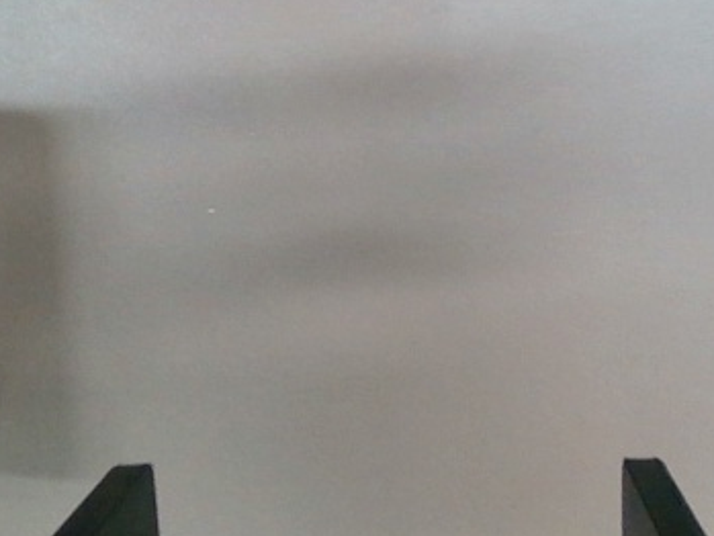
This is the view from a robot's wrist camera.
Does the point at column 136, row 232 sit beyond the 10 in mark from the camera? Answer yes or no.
yes

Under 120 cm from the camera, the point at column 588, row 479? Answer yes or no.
yes

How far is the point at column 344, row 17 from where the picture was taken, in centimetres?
Roughly 43.2 cm from the viewpoint.

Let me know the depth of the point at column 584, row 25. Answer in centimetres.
That's 40.1 cm.

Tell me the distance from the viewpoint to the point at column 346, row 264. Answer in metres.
Estimated at 0.478 m.

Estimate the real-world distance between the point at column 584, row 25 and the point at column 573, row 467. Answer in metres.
It comes to 0.263 m.

